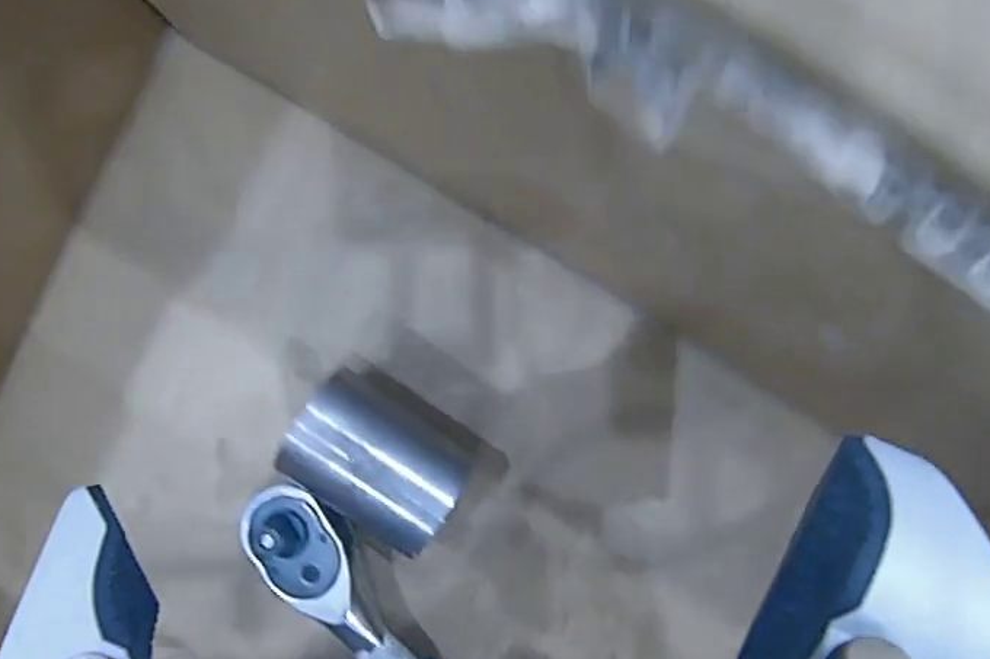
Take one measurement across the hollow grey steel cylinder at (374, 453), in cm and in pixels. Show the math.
Real size ≈ 5.2 cm
Opposite edges: (307, 404), (452, 511)
Size in pixels = √((452 - 307)² + (511 - 404)²) = 180 px
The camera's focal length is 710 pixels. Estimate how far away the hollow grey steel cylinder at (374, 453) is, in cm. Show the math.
Depth = focal length × real size / size in pixels = 710 × 5.2 / 180 = 20.5 cm
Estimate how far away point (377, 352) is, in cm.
22.7
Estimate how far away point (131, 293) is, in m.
0.226
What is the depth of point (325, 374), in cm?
22.8
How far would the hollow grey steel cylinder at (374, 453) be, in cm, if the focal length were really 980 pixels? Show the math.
Depth = focal length × real size / size in pixels = 980 × 5.2 / 180 = 28.3 cm
